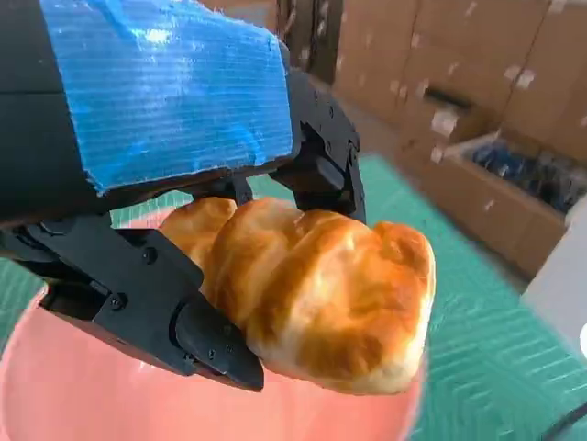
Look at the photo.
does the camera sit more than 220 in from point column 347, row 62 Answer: Nope.
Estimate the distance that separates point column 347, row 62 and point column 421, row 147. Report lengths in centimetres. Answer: 93.6 cm.
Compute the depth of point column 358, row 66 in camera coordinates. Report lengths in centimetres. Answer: 224.1 cm.
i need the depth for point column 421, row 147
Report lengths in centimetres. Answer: 173.8 cm.
